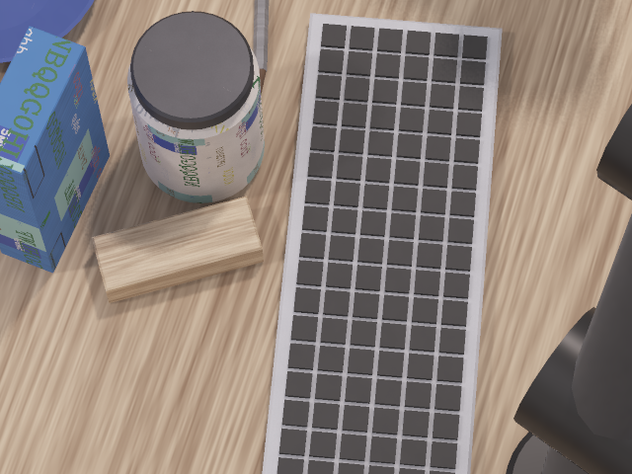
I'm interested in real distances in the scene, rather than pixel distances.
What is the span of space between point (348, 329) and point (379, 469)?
96 millimetres

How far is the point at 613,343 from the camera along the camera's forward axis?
118.5 centimetres

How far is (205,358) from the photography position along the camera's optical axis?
153.5cm

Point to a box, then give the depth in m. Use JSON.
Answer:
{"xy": [46, 147], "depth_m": 1.433}

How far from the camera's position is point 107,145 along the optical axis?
1.57 m

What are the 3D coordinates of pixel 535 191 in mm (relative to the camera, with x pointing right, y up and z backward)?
(145, 30, -1576)

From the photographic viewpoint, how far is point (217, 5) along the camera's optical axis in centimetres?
162.8

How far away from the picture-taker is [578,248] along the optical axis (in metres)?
1.56

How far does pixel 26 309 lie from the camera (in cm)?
154.8

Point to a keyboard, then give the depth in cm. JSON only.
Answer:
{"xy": [385, 250], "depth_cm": 154.6}

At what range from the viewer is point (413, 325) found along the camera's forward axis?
5.001ft

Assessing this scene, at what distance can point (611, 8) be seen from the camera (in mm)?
1625

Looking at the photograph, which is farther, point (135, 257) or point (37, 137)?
point (135, 257)

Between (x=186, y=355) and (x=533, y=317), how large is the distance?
0.23m

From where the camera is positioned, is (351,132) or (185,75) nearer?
(185,75)

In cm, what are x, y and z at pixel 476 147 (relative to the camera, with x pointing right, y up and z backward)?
(10.6, 5.9, -156.9)

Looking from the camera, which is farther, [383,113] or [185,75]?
[383,113]

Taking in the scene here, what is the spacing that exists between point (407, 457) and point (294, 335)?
108 mm

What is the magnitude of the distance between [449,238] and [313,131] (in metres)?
0.12
